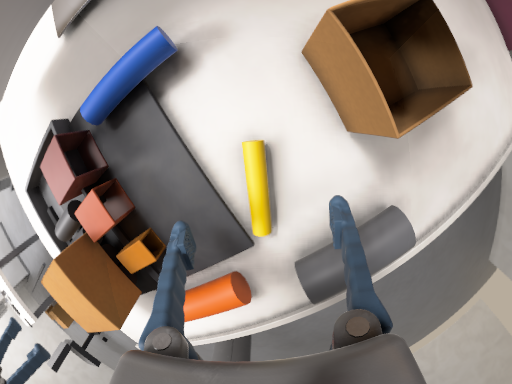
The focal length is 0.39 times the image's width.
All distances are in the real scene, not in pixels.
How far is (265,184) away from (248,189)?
0.059 feet

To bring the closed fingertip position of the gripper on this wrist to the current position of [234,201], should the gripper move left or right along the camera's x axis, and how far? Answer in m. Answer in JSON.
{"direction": "left", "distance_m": 0.027}

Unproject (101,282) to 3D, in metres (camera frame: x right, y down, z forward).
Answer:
(-0.183, 0.107, 0.167)

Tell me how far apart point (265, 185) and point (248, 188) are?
0.017m

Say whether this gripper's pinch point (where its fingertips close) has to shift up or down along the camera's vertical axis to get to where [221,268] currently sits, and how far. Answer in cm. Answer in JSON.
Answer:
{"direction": "down", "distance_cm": 7.5}

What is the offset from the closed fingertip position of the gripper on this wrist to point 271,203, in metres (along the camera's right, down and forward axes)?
(0.014, -0.016, 0.046)

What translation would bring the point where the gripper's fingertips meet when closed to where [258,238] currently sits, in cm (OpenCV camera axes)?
(0.0, 2.7, 6.2)

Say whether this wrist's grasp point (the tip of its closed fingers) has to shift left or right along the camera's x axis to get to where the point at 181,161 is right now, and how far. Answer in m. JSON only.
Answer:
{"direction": "left", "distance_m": 0.081}

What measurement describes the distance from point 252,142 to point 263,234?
0.097 metres

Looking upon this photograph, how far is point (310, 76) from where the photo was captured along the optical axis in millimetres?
175

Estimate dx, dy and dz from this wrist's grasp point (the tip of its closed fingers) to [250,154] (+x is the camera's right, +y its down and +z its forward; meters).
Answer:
(-0.008, -0.064, 0.008)

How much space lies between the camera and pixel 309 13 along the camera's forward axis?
0.149 meters

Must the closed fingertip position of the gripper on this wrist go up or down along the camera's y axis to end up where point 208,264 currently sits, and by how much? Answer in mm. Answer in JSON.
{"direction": "down", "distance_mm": 64}

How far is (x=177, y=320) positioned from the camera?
0.083 metres

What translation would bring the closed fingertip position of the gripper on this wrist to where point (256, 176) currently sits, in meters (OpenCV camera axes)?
(-0.003, -0.044, 0.014)

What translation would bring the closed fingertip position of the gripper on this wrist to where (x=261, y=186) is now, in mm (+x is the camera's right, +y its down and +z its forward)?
(2, -34, 18)

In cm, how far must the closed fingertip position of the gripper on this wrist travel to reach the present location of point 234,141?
8.9

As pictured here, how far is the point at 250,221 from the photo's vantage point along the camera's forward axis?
229mm

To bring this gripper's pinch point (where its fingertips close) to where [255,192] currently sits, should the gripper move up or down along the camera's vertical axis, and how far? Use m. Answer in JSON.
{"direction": "up", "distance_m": 0.029}

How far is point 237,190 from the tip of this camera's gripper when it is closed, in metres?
0.057
